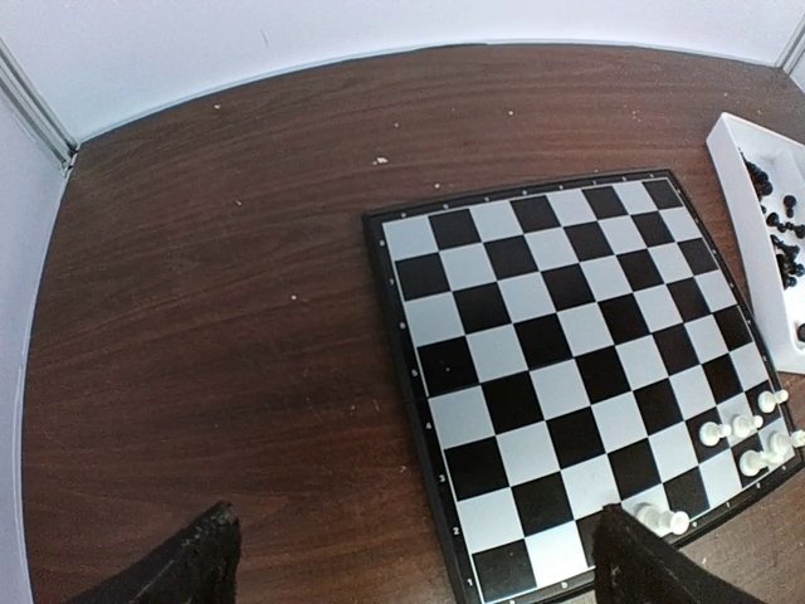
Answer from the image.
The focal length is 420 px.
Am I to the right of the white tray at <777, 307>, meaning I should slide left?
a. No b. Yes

a

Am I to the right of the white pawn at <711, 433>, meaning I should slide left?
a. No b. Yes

a

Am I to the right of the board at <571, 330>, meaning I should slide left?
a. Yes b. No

b

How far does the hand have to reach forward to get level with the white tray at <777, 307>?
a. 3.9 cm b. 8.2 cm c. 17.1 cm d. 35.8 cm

c

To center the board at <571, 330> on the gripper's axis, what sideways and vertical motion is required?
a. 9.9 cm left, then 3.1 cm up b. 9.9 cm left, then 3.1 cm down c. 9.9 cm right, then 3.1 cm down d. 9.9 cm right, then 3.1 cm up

c

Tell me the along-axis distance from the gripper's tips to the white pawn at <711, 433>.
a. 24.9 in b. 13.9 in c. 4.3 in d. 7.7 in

c

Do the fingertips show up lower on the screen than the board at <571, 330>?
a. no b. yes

b

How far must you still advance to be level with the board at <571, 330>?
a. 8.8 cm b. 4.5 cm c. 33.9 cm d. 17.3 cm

d

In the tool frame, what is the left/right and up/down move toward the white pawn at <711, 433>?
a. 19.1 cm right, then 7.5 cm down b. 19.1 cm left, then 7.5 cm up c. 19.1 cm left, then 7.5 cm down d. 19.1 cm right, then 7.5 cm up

a

